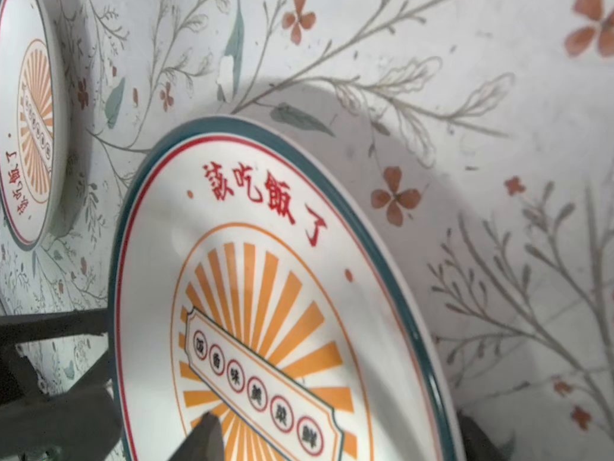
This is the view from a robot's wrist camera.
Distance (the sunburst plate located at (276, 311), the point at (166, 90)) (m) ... 0.115
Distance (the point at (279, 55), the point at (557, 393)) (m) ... 0.118
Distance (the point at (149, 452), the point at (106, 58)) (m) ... 0.193
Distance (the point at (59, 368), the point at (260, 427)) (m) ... 0.271
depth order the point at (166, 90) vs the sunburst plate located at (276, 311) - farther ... point at (166, 90)
